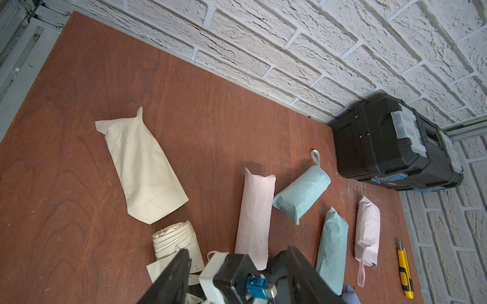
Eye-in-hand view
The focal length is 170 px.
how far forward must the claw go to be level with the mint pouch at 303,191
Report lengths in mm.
Looking down the gripper's axis, the fingertips are behind the mint pouch at 303,191 by 248 millimeters.
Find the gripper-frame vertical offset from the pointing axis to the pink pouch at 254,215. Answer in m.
In the gripper frame, the vertical correction needed to align with the pink pouch at 254,215 is 0.154 meters down.
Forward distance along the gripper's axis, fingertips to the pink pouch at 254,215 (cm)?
Along the gripper's pointing direction, the pink pouch at 254,215 lies ahead of the fingertips by 18.1 centimeters.
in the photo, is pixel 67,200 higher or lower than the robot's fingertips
In the photo, pixel 67,200 appears higher than the robot's fingertips.
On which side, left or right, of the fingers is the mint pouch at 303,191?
Relative to the end effector, the mint pouch at 303,191 falls on the right.
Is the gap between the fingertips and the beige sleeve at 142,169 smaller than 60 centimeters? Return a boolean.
True
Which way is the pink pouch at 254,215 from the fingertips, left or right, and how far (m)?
The left/right gap between the gripper fingers and the pink pouch at 254,215 measures 0.028 meters right.
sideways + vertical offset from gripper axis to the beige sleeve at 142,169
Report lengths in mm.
The alignment correction needed for the beige sleeve at 142,169 in the gripper frame is 150 millimeters left and 48 millimeters down.
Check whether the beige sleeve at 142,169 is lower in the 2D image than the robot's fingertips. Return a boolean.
False.
